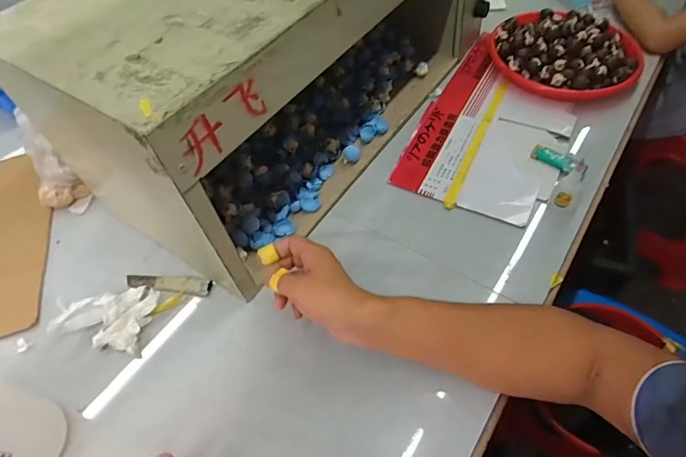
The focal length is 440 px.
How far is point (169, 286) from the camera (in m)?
0.571
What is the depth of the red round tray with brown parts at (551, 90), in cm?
77.7
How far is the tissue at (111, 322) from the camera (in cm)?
53.9
